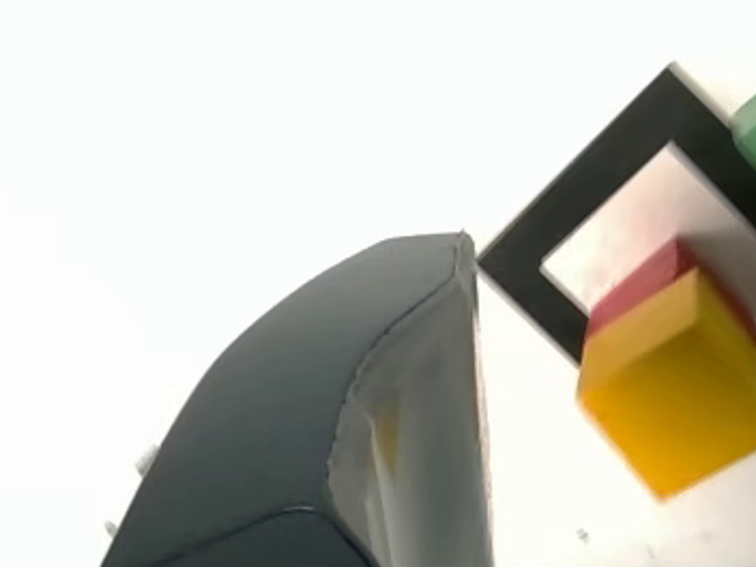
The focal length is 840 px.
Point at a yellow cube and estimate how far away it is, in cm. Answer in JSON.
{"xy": [677, 383], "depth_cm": 22.1}
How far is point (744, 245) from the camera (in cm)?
28.2
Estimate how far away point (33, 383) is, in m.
0.38
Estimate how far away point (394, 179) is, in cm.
30.2
